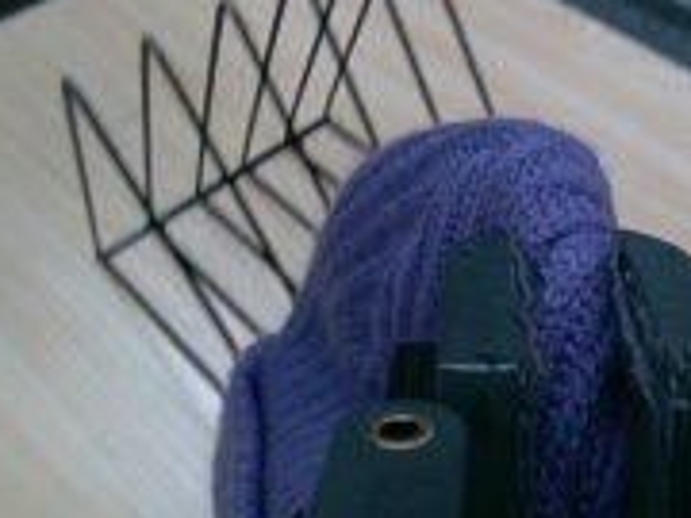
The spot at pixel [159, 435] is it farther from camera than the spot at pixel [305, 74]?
no

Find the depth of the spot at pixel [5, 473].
approx. 40.4 centimeters

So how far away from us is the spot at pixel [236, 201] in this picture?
approx. 49.2 centimeters

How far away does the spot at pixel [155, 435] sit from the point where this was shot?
approx. 40.7 centimeters

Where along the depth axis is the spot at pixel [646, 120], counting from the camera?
approx. 49.7 centimeters

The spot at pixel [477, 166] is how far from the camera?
approx. 12.6 centimeters

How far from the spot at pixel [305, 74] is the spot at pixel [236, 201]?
approx. 11.3 centimeters

